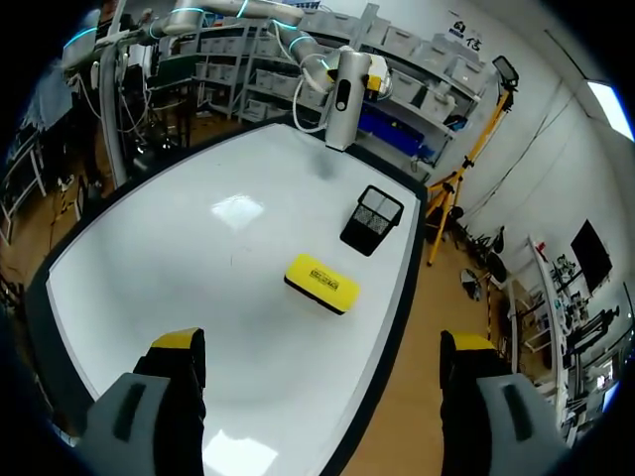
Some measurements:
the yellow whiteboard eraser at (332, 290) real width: 52 mm
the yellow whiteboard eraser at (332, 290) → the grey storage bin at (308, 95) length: 2139 mm
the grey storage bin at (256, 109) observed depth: 2096 mm
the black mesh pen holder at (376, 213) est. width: 70 mm
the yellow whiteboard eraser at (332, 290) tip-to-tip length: 106 mm
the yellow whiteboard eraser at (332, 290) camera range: 298 mm
